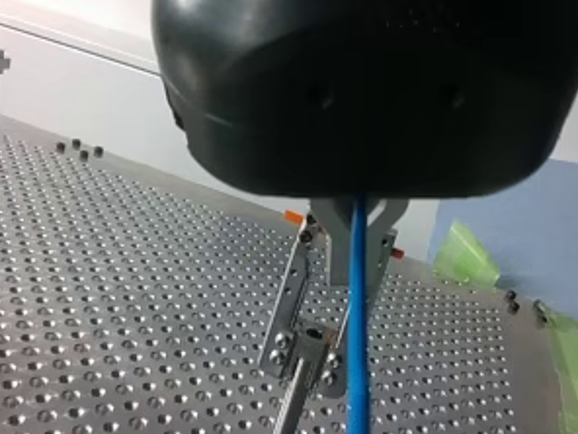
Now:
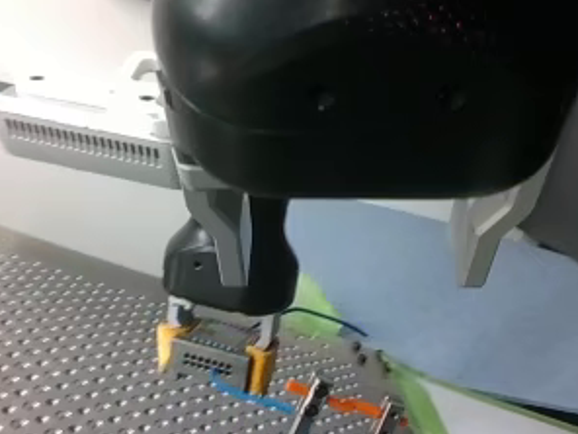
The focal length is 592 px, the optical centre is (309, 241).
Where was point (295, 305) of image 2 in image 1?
[447, 254]
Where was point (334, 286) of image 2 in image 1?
[498, 240]
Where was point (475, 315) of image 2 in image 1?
out of view
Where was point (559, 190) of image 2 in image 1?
out of view
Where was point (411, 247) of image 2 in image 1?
out of view
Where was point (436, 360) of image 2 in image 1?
out of view
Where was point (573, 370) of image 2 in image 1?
out of view
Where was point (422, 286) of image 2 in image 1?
out of view
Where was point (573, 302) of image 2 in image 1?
out of view
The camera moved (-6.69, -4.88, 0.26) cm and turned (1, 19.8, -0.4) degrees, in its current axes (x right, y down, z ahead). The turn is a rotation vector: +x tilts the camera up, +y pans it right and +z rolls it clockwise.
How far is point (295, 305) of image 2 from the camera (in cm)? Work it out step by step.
Same point in image 1: (447, 254)
Lens distortion: small
Without the rotation = (447, 254) rotated by (-1, -19.8, 0.4) degrees = (240, 264)
Parallax in x = 240 - 295 = -55 px
Pixels from centre = 240 - 309 = -69 px
Depth = (focal length * move right - pixels from centre * move ahead) / parallax = (592 * (-6.69) - (-69) * 0.26) / (-55) = (-3960.48 - (-17.94)) / (-55) = -3942.54 / (-55) = 71.7 cm
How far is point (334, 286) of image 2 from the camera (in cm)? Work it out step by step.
Same point in image 1: (498, 240)
Lens distortion: small
Without the rotation = (498, 240) rotated by (-1, -19.8, 0.4) degrees = (287, 251)
Parallax in x = 287 - 334 = -47 px
Pixels from centre = 287 - 309 = -22 px
Depth = (focal length * move right - pixels from centre * move ahead) / parallax = (592 * (-6.69) - (-22) * 0.26) / (-47) = (-3960.48 - (-5.72)) / (-47) = -3954.76 / (-47) = 84.1 cm
